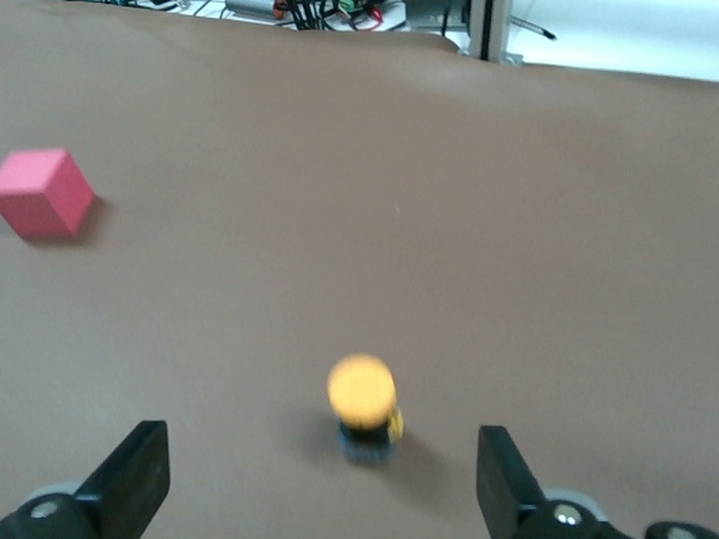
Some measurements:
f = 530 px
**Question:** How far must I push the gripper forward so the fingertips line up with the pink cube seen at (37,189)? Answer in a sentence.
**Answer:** The gripper's remaining advance to be level with the pink cube seen at (37,189) is 316 mm.

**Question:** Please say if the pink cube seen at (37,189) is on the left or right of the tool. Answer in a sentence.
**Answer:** With the gripper as reference, the pink cube seen at (37,189) sits to the left.

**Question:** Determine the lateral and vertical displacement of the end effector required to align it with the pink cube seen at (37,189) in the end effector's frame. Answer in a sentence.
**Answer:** The in-plane displacement from the gripper axis to the pink cube seen at (37,189) amounts to 279 mm left and 95 mm up.

